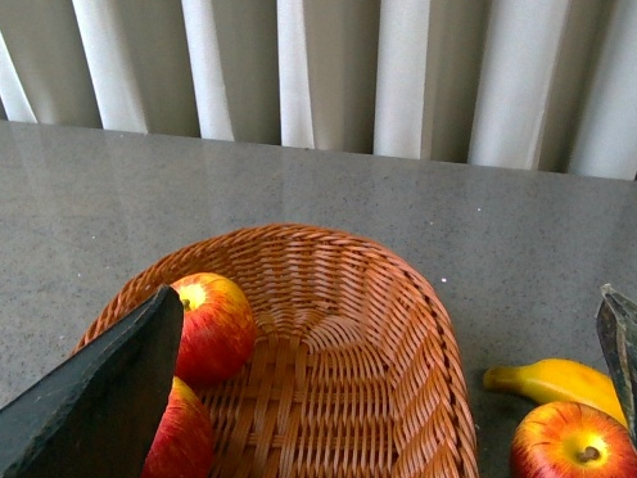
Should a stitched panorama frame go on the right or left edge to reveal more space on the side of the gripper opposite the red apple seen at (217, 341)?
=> right
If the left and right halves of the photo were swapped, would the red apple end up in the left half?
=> no
